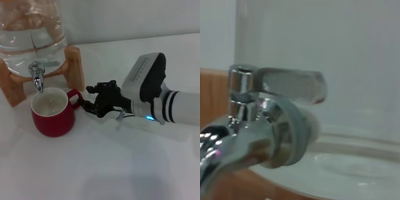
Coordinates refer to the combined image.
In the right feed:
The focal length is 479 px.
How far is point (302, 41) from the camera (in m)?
0.206
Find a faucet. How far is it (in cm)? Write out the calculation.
Position in the image: (243, 132)
Edges: (221, 117), (299, 159)
Span in pixels = √((299 − 221)² + (159 − 117)²) = 89 px
Actual span ≈ 4.1 cm
Distance from the camera = focal length × actual span ÷ span in pixels = 479 × 4.1 ÷ 89 = 22.1 cm
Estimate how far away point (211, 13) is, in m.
0.650
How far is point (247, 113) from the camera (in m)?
0.207
